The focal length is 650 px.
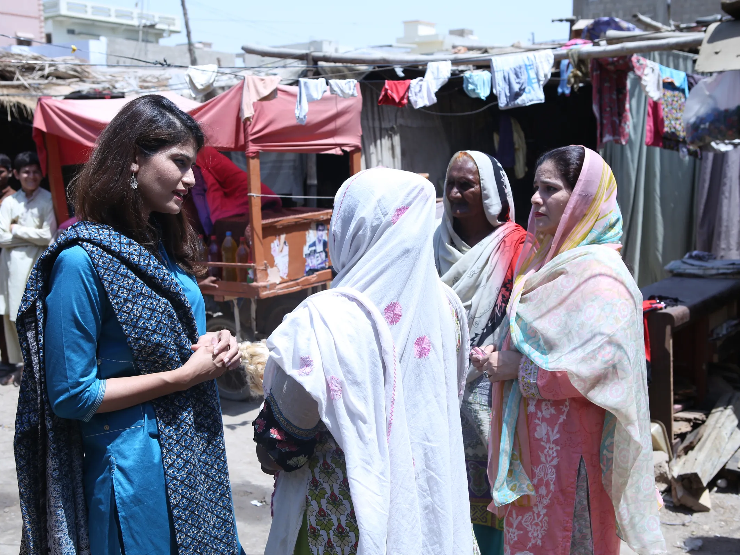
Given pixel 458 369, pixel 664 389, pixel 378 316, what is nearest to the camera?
pixel 378 316

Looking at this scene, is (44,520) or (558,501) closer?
(44,520)

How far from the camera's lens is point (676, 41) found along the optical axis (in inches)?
219

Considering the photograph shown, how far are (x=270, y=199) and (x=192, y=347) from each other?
494 cm

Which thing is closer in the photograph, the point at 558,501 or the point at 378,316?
the point at 378,316

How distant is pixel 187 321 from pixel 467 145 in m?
7.80

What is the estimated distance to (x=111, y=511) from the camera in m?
1.51

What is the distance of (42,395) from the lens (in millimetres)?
1492

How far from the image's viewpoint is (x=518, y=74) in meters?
6.19

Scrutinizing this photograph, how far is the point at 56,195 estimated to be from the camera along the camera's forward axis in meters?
6.58

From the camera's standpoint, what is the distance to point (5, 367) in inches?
246

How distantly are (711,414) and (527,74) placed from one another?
3.44 metres

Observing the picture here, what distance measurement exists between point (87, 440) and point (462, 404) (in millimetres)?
1415

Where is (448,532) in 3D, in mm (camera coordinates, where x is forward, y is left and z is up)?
(1636, -195, -638)

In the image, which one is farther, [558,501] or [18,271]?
[18,271]

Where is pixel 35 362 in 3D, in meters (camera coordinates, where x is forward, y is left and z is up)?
(1.49, 0.76, -0.19)

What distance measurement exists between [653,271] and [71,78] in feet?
24.2

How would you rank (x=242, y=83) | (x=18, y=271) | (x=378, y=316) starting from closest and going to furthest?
(x=378, y=316), (x=242, y=83), (x=18, y=271)

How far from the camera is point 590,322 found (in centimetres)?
208

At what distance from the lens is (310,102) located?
5.78 m

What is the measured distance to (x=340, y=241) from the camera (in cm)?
162

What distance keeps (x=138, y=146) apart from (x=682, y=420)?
4.08 metres

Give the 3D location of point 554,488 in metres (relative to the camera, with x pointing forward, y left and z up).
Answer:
(2.15, -0.61, -0.69)
